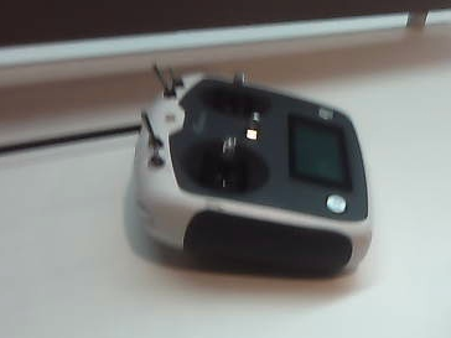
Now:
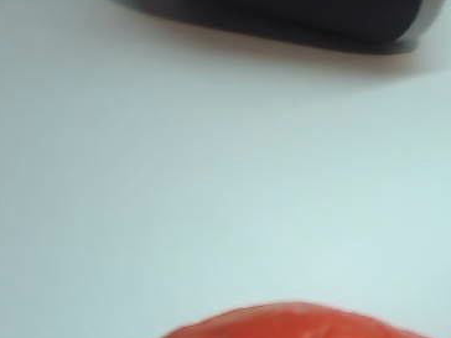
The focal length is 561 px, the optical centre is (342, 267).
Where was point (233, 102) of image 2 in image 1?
[228, 331]
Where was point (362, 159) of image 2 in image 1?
out of view
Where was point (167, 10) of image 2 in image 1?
[184, 262]
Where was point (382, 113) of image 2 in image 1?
[330, 327]
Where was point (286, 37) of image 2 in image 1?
[265, 274]
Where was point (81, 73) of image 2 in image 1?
[128, 321]
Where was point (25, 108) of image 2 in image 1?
out of view
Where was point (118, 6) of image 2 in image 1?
[151, 264]
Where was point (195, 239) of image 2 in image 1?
out of view
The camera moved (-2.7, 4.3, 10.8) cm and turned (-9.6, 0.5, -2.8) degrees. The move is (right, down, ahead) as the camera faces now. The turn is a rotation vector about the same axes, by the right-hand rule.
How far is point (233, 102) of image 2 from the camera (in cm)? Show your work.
In image 1: (228, 331)
Lens distortion: small
Corrected for the turn = (228, 331) rotated by (9.6, -0.5, 2.8) degrees = (223, 231)
Disparity in y = 231 − 102 = 129 px
Pixels from centre = 231 − 267 = -36 px
Depth = (focal length × move down − pixels from centre × move ahead) / disparity = (561 × 4.3 − (-36) × 10.8) / 129 = (2412.3 − (-388.8)) / 129 = 2801.1 / 129 = 21.7 cm
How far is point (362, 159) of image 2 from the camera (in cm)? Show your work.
In image 1: out of view, so can't triangulate
Estimated depth ≈ 21.4 cm
